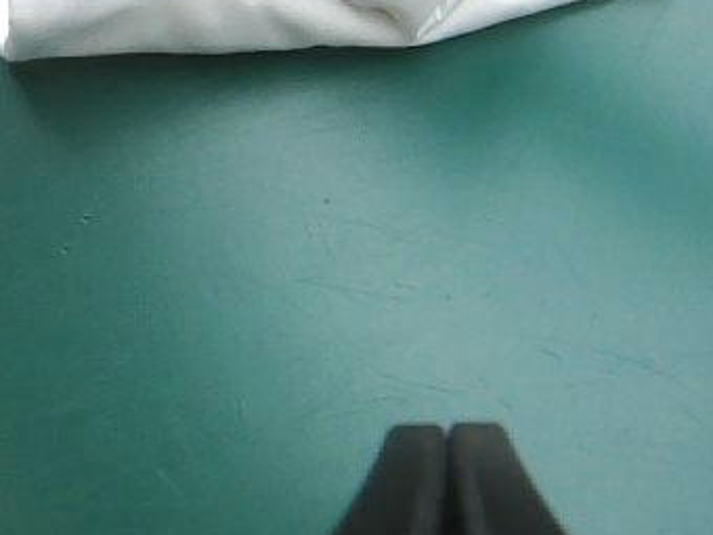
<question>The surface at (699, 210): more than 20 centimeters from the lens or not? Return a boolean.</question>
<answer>True</answer>
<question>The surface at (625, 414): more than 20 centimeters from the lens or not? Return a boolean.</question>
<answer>True</answer>
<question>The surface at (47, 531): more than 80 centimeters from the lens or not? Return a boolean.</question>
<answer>False</answer>
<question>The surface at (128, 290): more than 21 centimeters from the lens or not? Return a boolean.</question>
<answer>True</answer>
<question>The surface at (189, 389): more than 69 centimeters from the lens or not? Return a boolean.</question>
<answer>False</answer>
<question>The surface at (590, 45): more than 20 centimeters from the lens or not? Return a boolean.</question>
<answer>True</answer>
